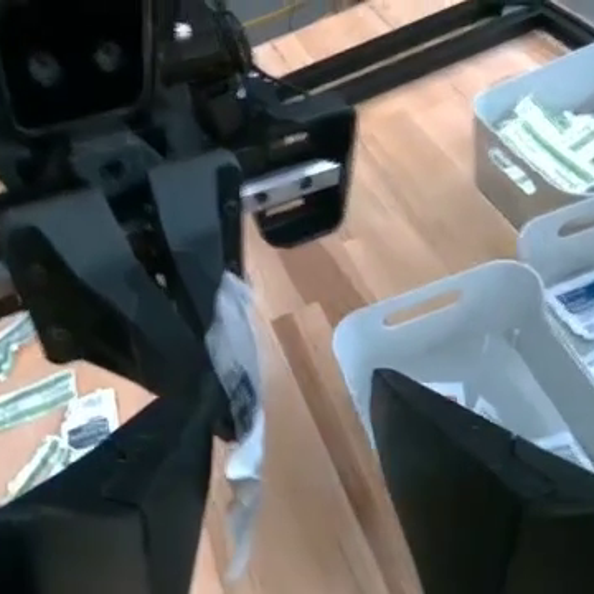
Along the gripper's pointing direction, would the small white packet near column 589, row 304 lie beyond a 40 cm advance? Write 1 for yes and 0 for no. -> 0
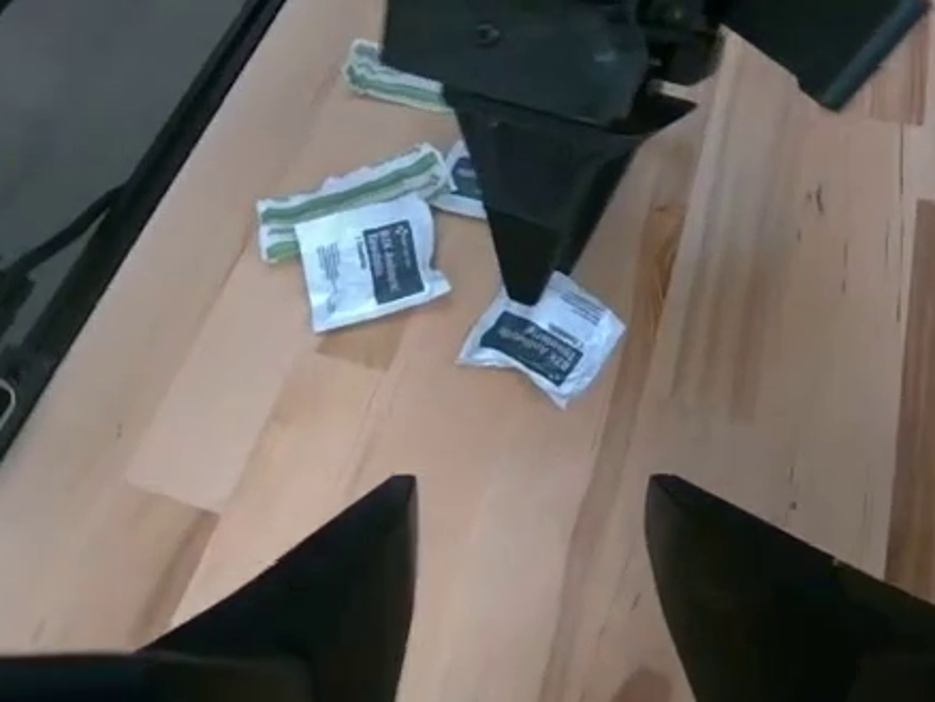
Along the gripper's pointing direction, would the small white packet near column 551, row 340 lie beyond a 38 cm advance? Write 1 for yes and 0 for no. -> 0
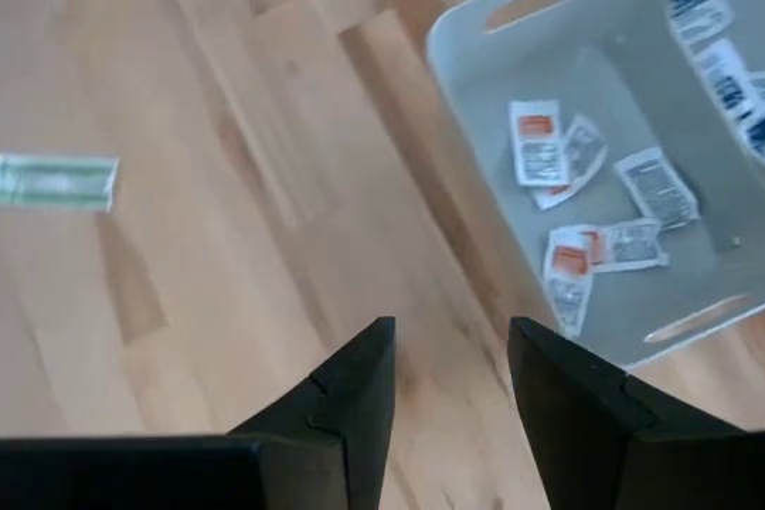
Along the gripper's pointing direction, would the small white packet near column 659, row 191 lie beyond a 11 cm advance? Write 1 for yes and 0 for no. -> 1
